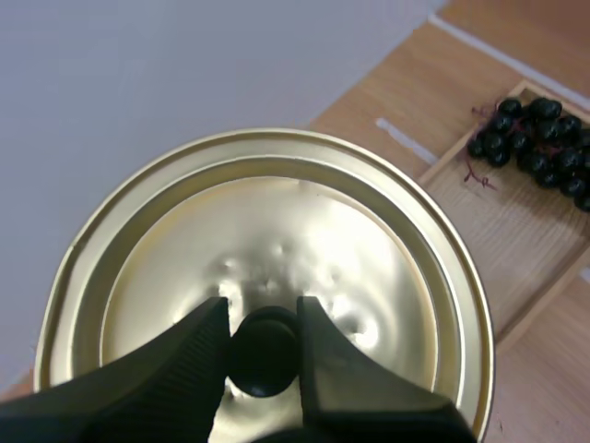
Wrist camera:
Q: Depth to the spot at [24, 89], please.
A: 546 millimeters.
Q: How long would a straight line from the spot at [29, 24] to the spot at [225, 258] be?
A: 709 millimeters.
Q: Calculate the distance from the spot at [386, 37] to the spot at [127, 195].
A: 422 millimeters.
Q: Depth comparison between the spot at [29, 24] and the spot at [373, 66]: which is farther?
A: The spot at [29, 24].
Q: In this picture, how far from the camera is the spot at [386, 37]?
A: 459 millimeters.
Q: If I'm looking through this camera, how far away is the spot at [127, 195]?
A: 153 millimeters.
